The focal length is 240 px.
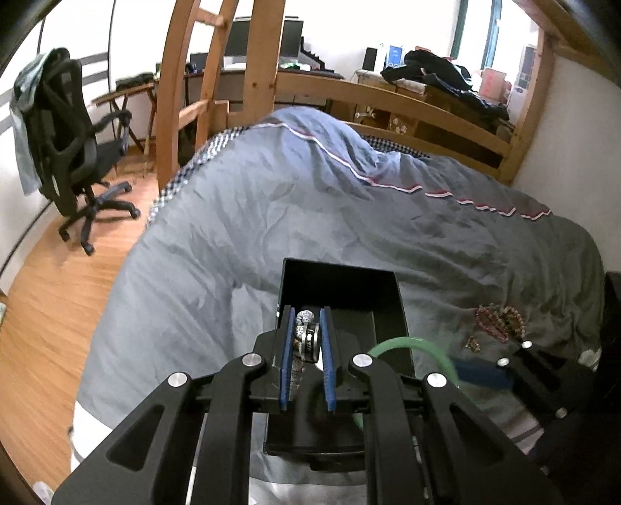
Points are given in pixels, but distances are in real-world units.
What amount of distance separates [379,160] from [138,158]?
2.085 m

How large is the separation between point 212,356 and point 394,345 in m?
0.150

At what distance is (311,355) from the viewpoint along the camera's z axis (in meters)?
0.112

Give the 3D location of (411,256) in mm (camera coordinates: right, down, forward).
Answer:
(153, -3, 333)

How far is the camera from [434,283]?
312mm

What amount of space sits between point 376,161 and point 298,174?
26.4 cm

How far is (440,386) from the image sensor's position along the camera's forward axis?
0.199 feet

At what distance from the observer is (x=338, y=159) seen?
43.9 centimetres

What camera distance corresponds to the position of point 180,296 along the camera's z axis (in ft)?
0.664

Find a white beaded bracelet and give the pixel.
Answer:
[303,330]

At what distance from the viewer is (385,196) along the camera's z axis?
1.449ft

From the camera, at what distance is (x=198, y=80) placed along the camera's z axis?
1.312 m

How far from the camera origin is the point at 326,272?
0.239 meters

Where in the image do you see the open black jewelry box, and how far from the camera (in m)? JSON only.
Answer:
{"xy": [388, 302], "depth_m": 0.239}

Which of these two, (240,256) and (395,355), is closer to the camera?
(395,355)

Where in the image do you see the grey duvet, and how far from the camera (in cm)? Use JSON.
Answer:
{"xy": [252, 216], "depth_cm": 29.8}

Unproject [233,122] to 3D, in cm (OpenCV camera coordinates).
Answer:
(-24.3, -43.7, 65.8)

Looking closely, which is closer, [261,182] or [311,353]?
[311,353]

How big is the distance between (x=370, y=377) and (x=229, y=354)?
0.168 m

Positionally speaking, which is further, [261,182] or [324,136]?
[324,136]
